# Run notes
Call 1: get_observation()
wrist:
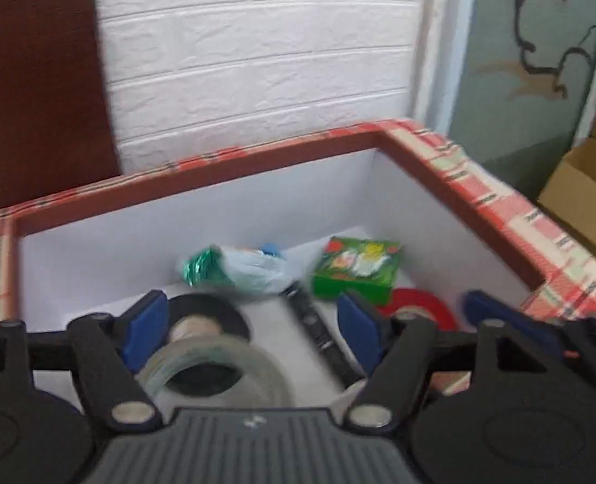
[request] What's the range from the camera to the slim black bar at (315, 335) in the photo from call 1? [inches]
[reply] 11.1
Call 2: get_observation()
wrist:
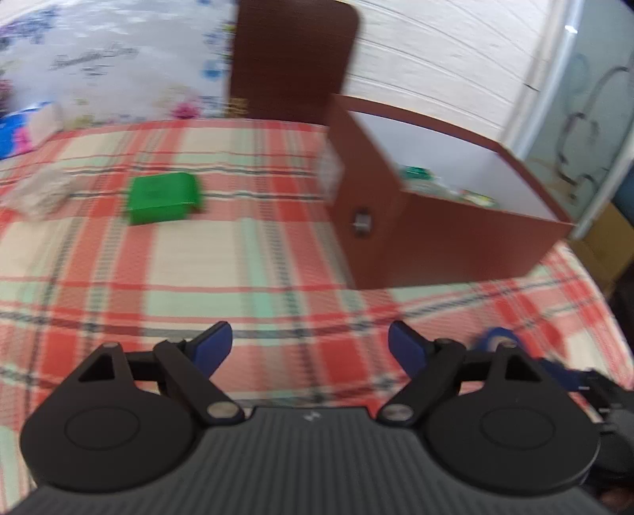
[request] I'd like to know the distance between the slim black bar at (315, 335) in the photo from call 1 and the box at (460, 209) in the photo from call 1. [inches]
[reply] 5.3
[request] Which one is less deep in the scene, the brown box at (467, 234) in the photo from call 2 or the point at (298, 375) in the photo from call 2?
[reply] point at (298, 375) in the photo from call 2
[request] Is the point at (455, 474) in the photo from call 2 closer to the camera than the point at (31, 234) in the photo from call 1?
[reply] yes
